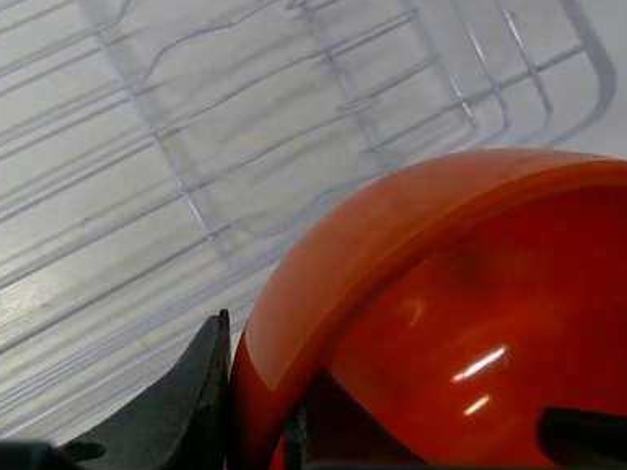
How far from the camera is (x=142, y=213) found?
0.351 m

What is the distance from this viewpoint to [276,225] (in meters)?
0.371

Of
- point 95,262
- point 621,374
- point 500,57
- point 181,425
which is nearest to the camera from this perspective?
point 181,425

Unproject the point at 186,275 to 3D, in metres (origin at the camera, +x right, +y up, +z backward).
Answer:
(-0.071, -0.023, -0.355)

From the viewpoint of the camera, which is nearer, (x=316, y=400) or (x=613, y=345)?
(x=316, y=400)

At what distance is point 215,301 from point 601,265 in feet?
0.800

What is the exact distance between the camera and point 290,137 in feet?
1.233

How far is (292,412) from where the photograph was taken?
9.5cm

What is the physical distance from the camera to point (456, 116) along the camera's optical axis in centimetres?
40.5

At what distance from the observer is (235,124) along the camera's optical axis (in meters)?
0.368

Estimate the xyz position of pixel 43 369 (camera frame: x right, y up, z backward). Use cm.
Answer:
(-14.4, -7.2, -33.2)

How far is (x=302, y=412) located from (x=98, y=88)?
30.2cm

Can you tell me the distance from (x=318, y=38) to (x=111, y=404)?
24.2cm

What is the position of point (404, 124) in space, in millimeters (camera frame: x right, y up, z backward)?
(55, 67, -395)

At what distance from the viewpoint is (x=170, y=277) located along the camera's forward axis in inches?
13.88

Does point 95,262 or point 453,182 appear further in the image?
point 95,262

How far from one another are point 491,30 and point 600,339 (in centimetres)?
30.3

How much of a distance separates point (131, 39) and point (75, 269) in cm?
13.1

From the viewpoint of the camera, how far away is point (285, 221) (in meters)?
0.372

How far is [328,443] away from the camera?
79 mm

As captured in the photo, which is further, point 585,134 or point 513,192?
point 585,134

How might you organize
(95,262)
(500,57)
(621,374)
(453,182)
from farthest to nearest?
1. (500,57)
2. (95,262)
3. (621,374)
4. (453,182)

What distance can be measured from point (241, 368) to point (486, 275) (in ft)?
0.259
